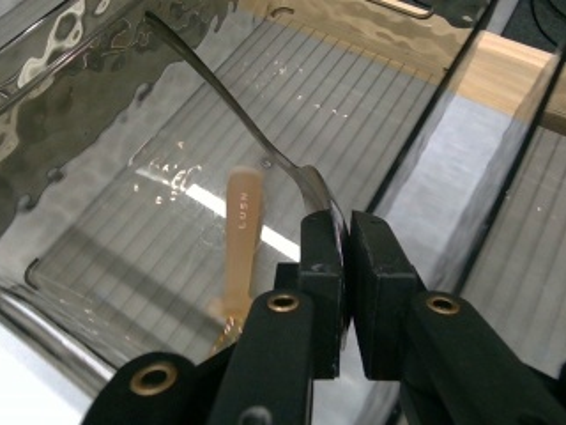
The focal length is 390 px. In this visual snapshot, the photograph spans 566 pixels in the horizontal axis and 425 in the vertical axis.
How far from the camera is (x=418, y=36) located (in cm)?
24.7

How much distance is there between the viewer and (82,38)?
0.205 metres

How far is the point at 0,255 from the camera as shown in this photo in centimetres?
21.8

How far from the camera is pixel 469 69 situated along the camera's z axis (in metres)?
0.256

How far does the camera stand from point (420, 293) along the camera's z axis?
71mm

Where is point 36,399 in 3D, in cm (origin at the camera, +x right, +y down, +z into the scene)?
(-11.5, 8.7, 18.4)

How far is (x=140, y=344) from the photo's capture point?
191 millimetres

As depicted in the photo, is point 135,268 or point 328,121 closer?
point 135,268

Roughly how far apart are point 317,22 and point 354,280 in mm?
246

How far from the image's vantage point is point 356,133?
0.783 ft

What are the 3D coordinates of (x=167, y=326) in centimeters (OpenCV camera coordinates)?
(-5.7, 5.7, 19.4)

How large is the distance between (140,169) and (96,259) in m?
0.059

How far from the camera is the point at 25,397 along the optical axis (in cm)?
18.4

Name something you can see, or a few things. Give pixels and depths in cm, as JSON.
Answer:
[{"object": "thin metal utensil", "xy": [229, 98], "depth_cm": 25.9}]

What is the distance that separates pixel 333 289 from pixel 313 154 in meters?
0.167

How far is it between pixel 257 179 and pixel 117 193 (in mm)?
83

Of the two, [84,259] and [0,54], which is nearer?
[0,54]

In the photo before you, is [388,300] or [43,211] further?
[43,211]
